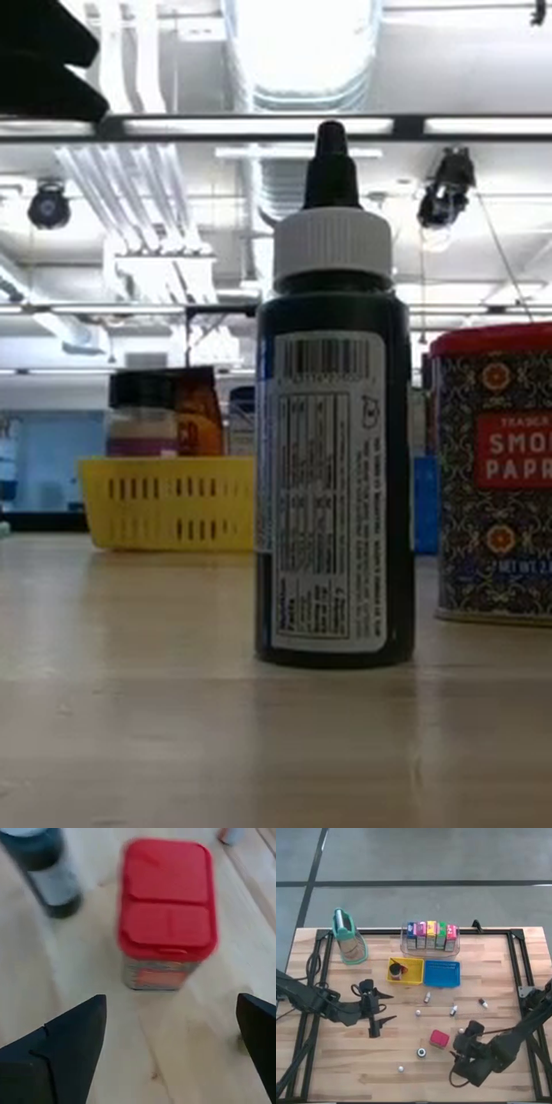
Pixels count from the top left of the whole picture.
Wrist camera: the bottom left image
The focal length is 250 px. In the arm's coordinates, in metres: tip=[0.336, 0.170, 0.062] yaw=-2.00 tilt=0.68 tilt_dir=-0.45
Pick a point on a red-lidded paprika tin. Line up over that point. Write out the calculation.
Red-lidded paprika tin: at (167, 908)
Going straight down, the gripper lands at: (168, 1023)
Error right in the picture ≈ -0.005 m
Error up in the picture ≈ 0.045 m
Picture right, in the arm's axes = (cos(yaw), sin(yaw)) = (cos(-2.00), sin(-2.00)) = (-0.416, -0.909)
Picture up, in the arm's axes = (-sin(yaw), cos(yaw)) = (0.909, -0.416)
Move = error right × picture right + error up × picture up = -0.005 × (-0.416, -0.909) + 0.045 × (0.909, -0.416) = (0.043, -0.014) m
Goal = tip + move = (0.336, 0.170) + (0.043, -0.014) = (0.379, 0.156) m
Distance to move = √(0.043² + (-0.014)²) = 0.045 m
Lined up before moving (within 0.02 m)? 0.045 ≥ 0.02, so no
